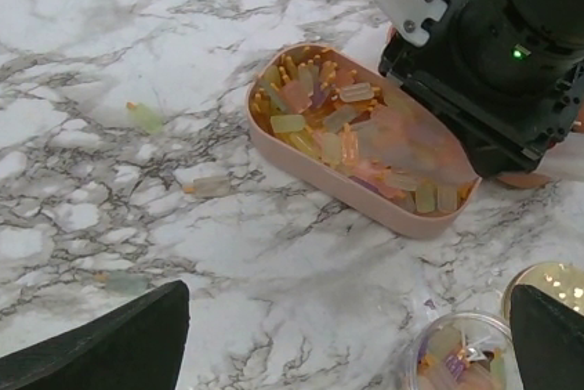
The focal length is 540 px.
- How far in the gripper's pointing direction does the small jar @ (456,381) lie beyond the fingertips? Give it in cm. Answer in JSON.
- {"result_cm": 7.1}
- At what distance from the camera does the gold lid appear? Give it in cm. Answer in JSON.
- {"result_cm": 42.4}
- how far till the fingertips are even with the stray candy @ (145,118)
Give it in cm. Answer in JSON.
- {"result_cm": 27.0}
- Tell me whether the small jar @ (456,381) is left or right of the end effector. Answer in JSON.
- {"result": "right"}
